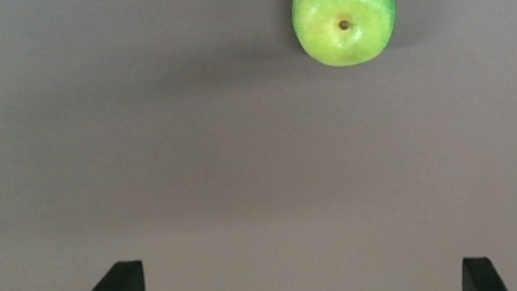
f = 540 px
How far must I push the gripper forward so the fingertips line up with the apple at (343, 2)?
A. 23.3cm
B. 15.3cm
A
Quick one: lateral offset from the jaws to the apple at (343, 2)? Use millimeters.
Right 16mm.
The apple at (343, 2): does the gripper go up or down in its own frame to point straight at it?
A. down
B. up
B
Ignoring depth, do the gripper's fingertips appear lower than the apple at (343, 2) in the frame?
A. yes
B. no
A
